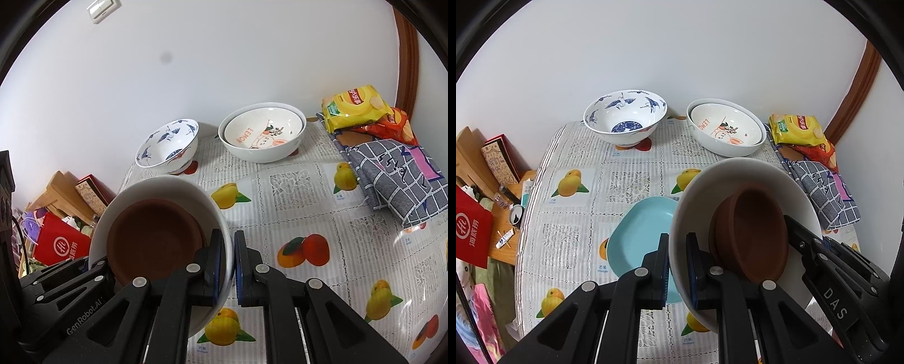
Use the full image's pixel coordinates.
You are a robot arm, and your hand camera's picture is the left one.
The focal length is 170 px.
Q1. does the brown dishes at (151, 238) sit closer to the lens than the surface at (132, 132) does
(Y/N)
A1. Y

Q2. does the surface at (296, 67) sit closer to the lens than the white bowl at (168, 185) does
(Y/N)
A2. N

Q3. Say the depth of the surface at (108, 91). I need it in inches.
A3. 14.2 inches

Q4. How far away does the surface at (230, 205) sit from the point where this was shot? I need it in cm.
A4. 32.4 centimeters

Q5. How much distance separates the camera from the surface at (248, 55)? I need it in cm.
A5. 31.8 centimeters

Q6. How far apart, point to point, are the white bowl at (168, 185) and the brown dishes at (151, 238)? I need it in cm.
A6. 4.4 centimeters

